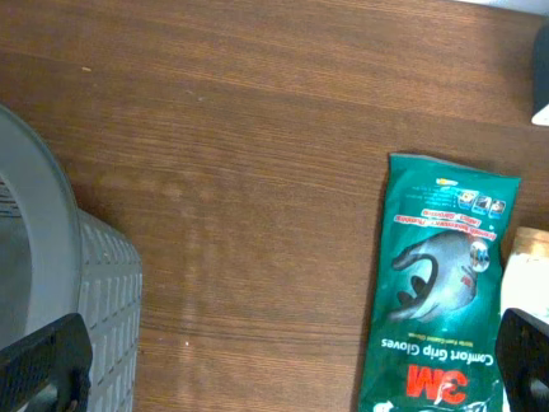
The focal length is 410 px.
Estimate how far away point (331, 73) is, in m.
0.47
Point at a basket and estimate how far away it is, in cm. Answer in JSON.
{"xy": [5, 260], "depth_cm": 39.6}
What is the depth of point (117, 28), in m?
0.46
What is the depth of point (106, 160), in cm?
43.4
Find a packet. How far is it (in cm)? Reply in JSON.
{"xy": [431, 374], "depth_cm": 40.4}
